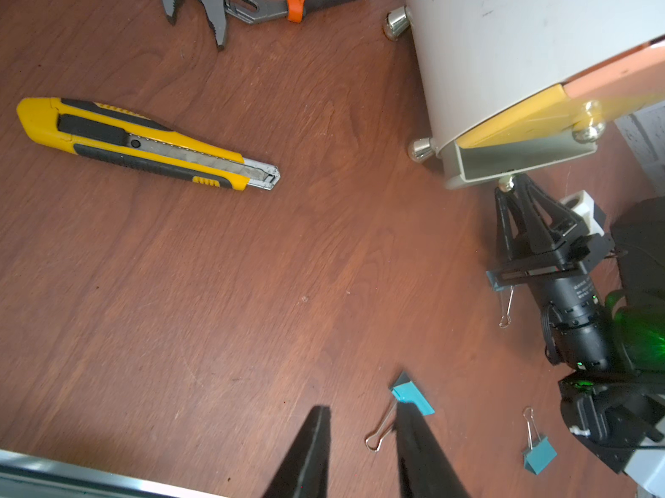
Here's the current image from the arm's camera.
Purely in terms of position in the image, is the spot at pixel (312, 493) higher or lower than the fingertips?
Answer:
lower
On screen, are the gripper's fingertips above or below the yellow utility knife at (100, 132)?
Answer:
below
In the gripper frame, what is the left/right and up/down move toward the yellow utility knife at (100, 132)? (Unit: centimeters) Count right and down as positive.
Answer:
[-17.9, -6.9]
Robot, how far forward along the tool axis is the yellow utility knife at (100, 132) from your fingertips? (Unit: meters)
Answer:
0.142
